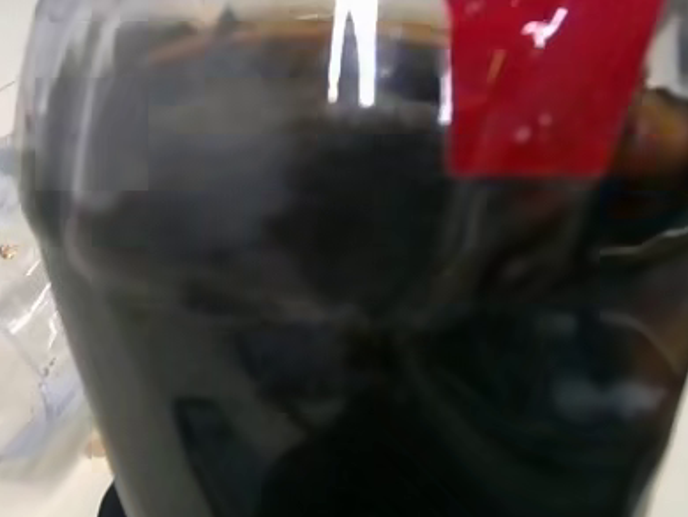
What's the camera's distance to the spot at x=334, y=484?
Roughly 0.062 m.
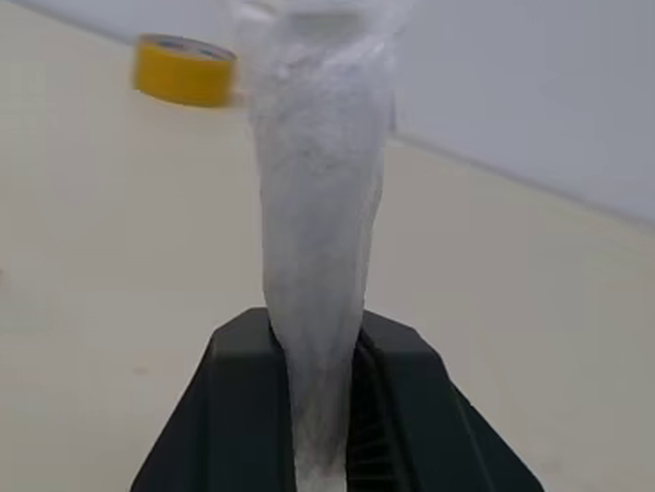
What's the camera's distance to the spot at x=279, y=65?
Roughly 0.072 m.
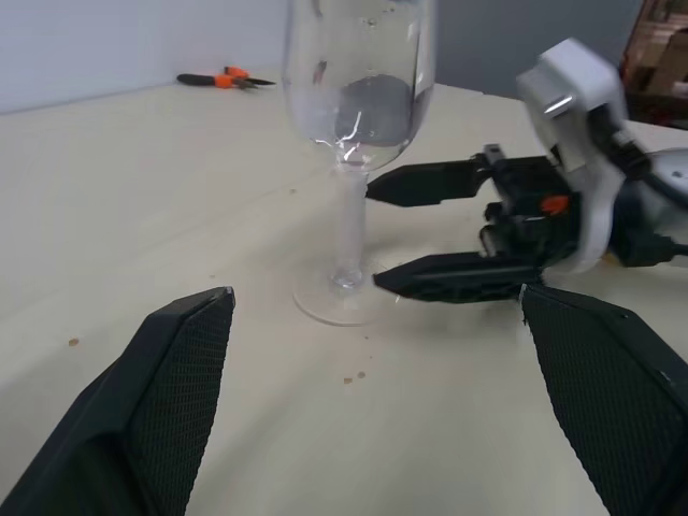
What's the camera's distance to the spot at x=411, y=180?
Roughly 0.262 m.
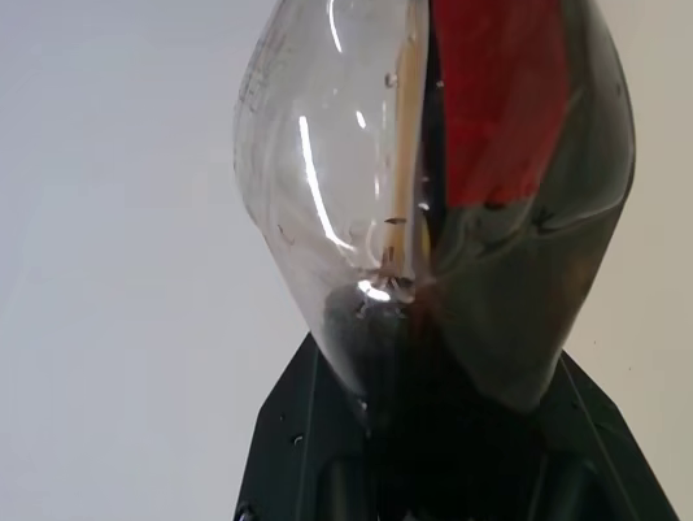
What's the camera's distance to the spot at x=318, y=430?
Roughly 0.065 m.
